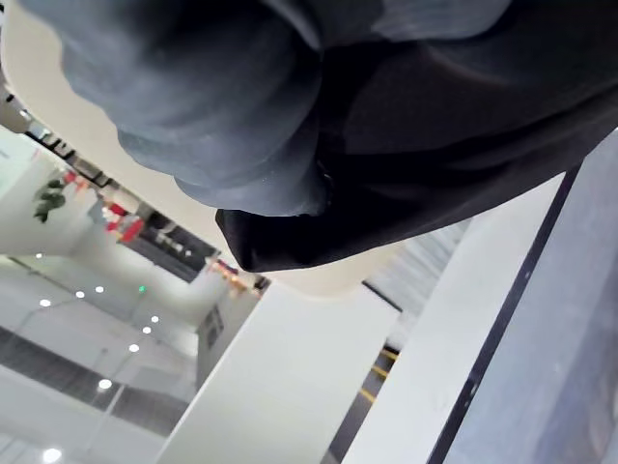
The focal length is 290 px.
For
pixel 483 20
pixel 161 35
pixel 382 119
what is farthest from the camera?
pixel 382 119

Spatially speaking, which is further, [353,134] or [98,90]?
[353,134]

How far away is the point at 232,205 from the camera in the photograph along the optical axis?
0.259ft

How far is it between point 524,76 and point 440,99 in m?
0.020

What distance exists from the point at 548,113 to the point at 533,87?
0.041ft

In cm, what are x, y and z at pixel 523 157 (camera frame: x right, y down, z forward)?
(7.3, -2.8, 9.5)

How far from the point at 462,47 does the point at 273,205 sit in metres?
0.058

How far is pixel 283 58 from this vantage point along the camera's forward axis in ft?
0.169

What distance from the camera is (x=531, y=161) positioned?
9.7cm

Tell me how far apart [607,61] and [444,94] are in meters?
0.039

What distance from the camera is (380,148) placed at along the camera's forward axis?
0.304 feet

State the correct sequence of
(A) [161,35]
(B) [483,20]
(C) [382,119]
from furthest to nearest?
(C) [382,119] → (B) [483,20] → (A) [161,35]

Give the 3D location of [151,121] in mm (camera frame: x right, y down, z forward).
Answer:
(-26, -21, 50)

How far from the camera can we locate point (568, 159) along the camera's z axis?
100mm

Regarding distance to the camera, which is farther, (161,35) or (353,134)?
(353,134)

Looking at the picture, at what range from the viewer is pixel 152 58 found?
0.143 feet

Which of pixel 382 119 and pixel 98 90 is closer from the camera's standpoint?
pixel 98 90

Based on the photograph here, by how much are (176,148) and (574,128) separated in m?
0.112

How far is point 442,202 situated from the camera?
3.89 inches

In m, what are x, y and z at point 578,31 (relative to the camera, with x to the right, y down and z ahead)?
(0.067, -0.051, 0.068)

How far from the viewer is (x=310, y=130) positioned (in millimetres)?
69

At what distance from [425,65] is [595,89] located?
0.160 ft

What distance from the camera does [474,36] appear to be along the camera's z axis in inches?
2.60
